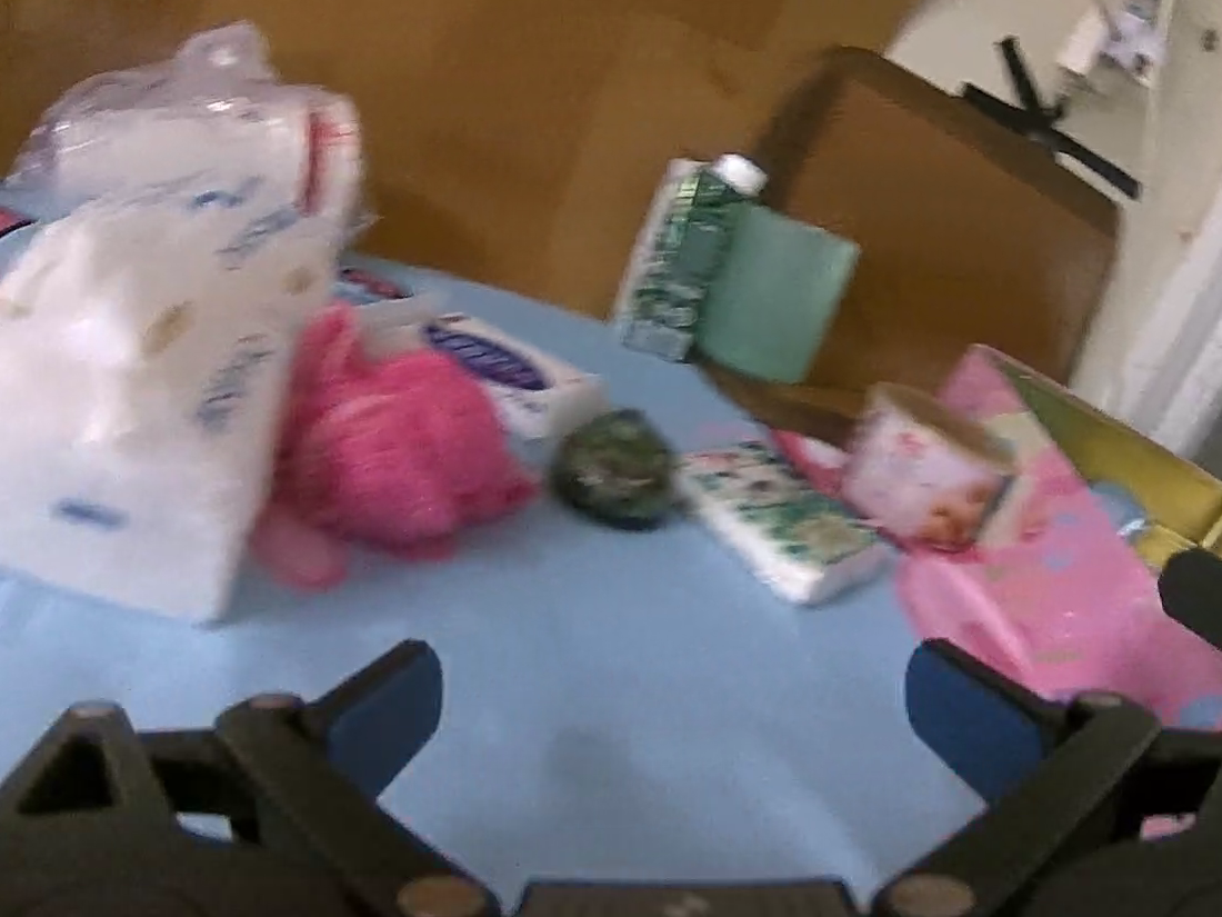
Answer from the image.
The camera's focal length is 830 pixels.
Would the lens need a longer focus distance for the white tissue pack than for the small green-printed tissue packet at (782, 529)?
No.
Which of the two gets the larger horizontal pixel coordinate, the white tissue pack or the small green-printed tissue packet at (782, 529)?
The small green-printed tissue packet.
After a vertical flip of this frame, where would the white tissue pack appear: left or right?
Left.
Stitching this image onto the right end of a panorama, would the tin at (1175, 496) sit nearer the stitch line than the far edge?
No.
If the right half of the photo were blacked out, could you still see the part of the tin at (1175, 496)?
No.
